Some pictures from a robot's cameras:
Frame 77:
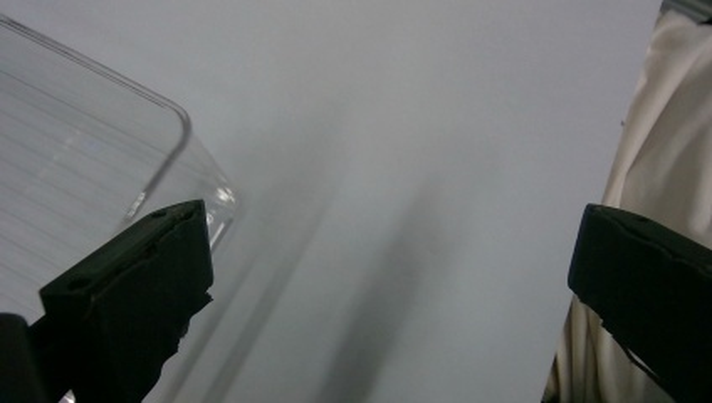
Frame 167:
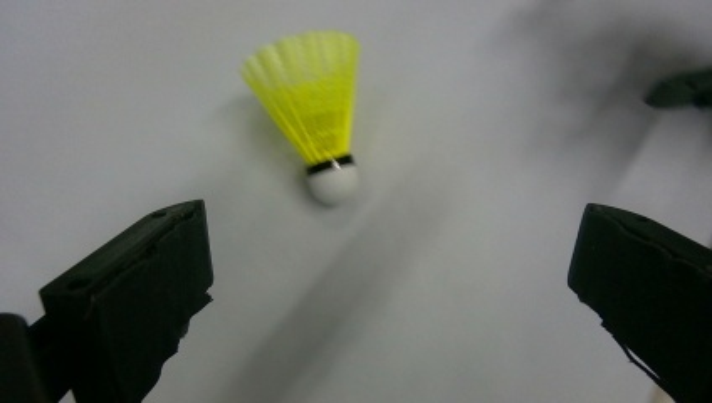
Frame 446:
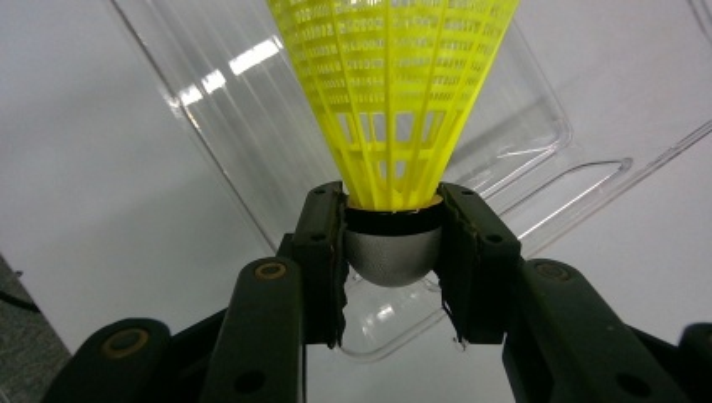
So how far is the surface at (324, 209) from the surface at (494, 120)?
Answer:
Around 0.133 m, point to point.
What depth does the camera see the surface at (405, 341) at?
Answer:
The depth is 0.187 m.
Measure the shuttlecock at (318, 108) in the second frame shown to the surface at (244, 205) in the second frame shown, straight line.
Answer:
I get 0.068 m.
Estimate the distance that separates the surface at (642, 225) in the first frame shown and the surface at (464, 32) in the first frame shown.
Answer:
0.190 m or so.
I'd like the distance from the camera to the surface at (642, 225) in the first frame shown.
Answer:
It's about 0.075 m away.
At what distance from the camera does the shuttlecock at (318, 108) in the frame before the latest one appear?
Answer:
Looks like 0.180 m.
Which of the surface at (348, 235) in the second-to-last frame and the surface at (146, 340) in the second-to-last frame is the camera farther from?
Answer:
The surface at (348, 235) in the second-to-last frame is deeper.
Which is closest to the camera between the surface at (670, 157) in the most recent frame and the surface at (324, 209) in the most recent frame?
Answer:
The surface at (324, 209) in the most recent frame is in front.
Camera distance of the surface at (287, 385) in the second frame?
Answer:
Depth: 0.178 m.
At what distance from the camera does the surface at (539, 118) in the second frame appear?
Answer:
About 0.244 m from the camera.
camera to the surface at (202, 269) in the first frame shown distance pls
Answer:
Roughly 0.086 m from the viewpoint.
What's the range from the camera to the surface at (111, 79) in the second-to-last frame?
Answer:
It's 0.211 m away.
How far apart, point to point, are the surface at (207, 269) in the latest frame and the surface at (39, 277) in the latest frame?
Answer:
Looks like 0.072 m.
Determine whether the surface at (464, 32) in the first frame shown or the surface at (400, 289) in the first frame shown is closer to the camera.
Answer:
Going with the surface at (400, 289) in the first frame shown.
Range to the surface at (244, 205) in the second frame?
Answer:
Looks like 0.201 m.
